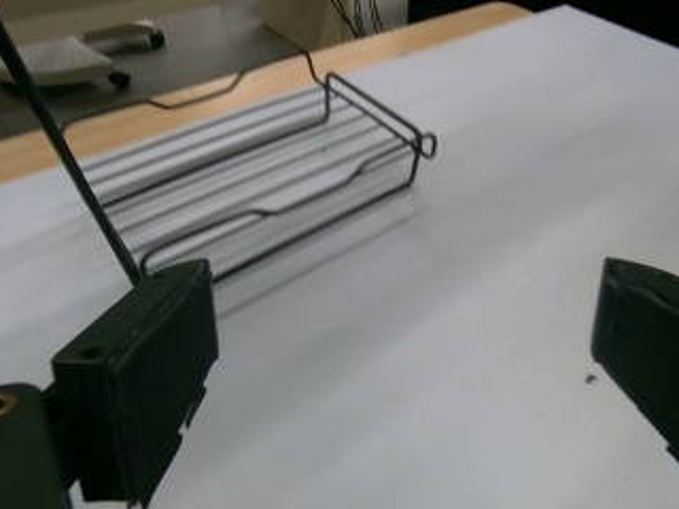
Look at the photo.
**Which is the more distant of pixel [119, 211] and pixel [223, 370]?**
pixel [119, 211]

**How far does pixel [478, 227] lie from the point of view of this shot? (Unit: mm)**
311

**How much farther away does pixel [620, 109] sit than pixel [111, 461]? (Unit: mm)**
358

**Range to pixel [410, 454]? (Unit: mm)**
208

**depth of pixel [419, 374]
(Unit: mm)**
235

